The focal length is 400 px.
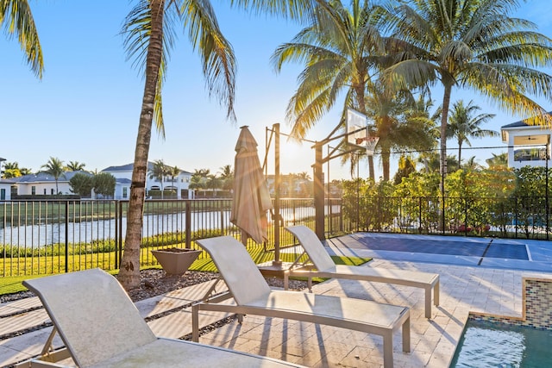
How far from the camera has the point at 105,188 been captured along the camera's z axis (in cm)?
5391

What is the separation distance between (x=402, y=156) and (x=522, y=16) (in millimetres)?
10408

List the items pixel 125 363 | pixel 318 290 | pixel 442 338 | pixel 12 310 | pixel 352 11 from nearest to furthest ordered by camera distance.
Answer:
pixel 125 363
pixel 442 338
pixel 12 310
pixel 318 290
pixel 352 11

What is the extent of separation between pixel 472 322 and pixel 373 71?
43.6 feet

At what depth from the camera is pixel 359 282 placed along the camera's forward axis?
6.10 meters

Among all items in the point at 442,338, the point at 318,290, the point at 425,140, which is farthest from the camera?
the point at 425,140

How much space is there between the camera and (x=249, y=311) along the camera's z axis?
322 cm

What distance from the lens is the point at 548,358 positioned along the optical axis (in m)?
3.41

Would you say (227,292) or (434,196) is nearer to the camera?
(227,292)

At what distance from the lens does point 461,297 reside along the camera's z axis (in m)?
5.04

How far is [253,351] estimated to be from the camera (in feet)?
10.9

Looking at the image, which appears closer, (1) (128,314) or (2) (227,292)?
(1) (128,314)

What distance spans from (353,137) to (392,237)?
4.57 m

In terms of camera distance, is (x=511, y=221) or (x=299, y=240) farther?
(x=511, y=221)

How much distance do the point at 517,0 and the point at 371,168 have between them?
8.38m

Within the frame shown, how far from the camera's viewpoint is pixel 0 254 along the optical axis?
10.2 m

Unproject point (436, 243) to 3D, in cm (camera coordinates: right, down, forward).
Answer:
(427, 158, 1066)

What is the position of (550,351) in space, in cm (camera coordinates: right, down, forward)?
(243, 148, 355)

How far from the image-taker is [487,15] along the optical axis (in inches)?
544

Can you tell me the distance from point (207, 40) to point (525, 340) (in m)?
6.02

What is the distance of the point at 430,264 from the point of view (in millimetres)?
7578

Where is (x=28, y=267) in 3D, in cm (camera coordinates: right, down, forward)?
(-506, 171, 821)

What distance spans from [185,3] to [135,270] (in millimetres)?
4365
